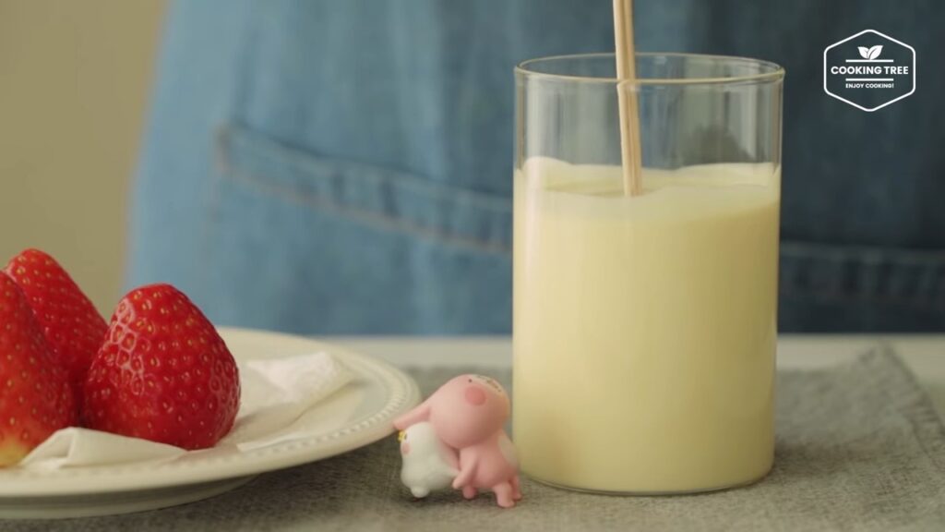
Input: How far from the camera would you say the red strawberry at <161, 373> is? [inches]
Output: I'd say 23.2 inches.
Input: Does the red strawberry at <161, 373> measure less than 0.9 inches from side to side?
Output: No
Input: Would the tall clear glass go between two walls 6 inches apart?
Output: Yes
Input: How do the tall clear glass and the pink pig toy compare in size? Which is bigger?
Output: In real life, the tall clear glass.
